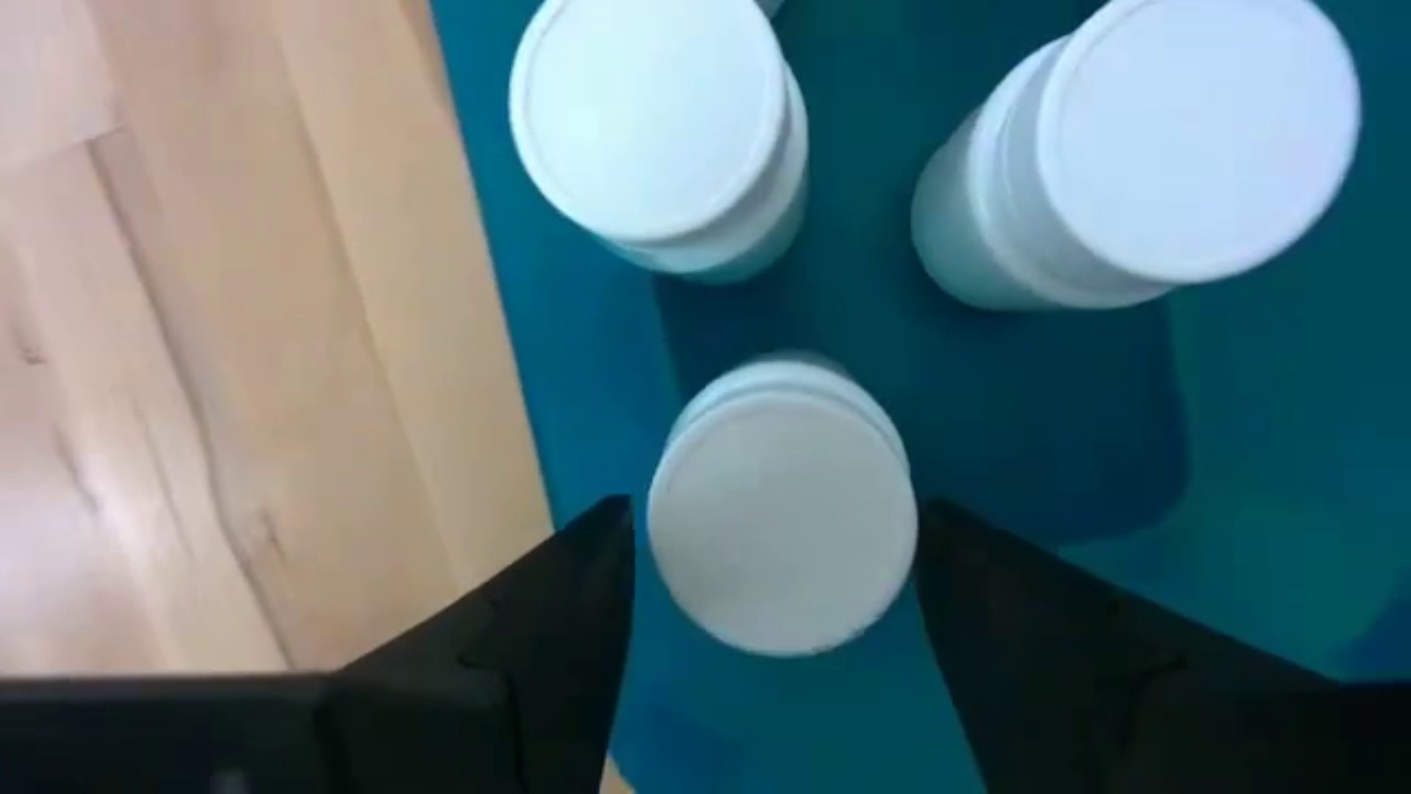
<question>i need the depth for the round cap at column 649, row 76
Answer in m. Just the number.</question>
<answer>0.088</answer>
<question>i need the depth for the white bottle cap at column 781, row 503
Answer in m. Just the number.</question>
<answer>0.091</answer>
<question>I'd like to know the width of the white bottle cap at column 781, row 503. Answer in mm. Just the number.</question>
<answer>34</answer>
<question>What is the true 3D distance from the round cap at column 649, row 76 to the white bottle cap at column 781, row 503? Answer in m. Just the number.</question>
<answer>0.056</answer>
